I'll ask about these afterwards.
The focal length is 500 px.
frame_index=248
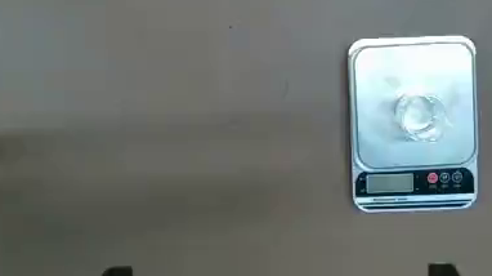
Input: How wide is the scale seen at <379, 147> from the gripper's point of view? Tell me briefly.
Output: Around 146mm, I'd say.
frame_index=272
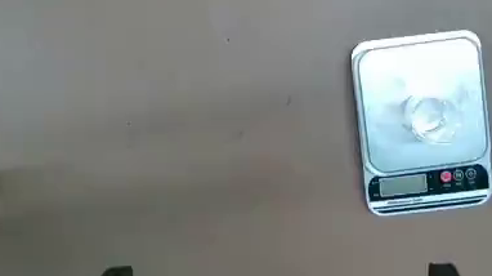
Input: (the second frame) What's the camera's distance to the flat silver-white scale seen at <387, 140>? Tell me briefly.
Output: Around 565mm.
